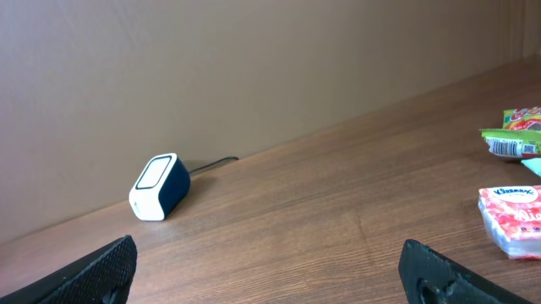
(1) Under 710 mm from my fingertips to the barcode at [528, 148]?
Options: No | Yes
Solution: Yes
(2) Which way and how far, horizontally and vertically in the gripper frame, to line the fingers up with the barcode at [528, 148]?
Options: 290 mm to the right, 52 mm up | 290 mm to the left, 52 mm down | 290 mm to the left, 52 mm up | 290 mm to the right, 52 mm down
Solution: 290 mm to the right, 52 mm down
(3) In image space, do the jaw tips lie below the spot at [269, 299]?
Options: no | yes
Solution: no
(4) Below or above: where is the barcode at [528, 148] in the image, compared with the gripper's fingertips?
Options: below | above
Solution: above
